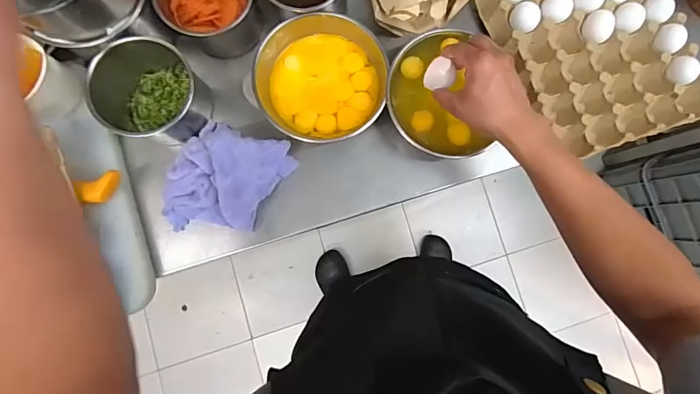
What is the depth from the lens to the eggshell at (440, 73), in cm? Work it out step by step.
Opposite edges: (439, 56), (439, 90)
Physical size across the view ≈ 4.1 cm
Size in pixels = 90 − 56 = 34 px
Focal length ≈ 410 px
Distance from the camera = focal length × physical size ÷ size in pixels = 410 × 4.1 ÷ 34 = 49.4 cm
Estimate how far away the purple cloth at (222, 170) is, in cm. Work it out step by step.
Opposite edges: (169, 170), (295, 170)
Physical size across the view ≈ 16.3 cm
Size in pixels = 295 − 169 = 126 px
Distance from the camera = focal length × physical size ÷ size in pixels = 410 × 16.3 ÷ 126 = 53.0 cm
